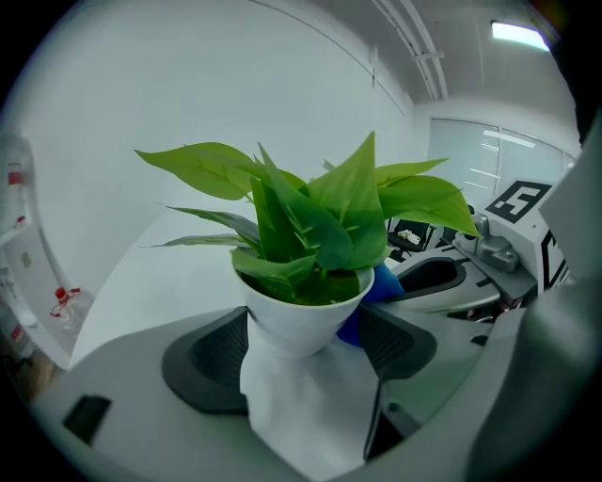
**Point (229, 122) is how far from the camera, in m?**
0.505m.

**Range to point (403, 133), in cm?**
132.6cm.

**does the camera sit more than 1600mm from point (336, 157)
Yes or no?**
No.

